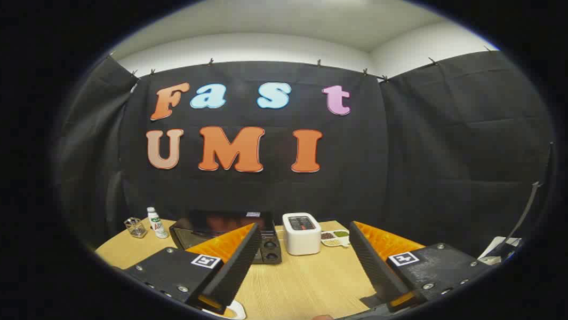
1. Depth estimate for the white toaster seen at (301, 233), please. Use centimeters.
Roughly 54.8 centimeters.
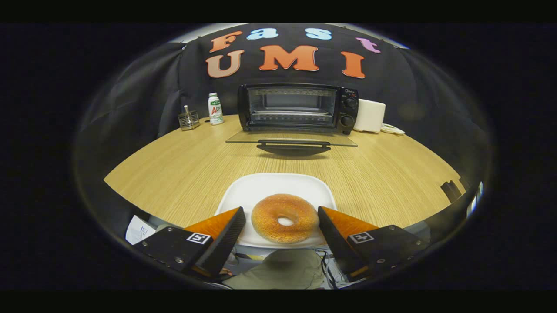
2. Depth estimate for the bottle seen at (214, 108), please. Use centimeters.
Roughly 52.5 centimeters.
